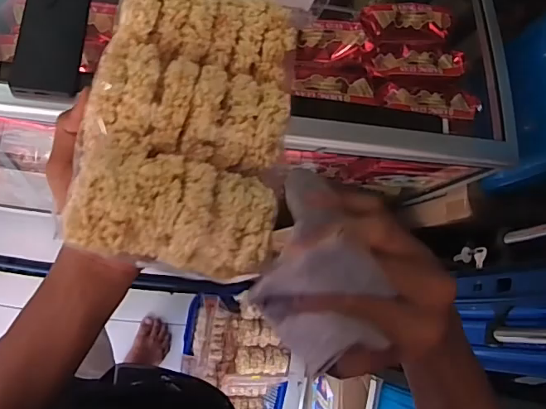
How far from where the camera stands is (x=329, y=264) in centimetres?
28.2

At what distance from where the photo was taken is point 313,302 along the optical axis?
0.29m

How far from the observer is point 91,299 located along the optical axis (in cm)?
36.7

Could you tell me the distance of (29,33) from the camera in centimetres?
49.0

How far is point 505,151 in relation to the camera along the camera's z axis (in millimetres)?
673

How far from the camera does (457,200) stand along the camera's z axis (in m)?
0.86

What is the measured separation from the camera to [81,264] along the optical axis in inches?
14.28

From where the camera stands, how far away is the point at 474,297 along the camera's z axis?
748mm

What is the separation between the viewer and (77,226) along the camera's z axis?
29.2 cm
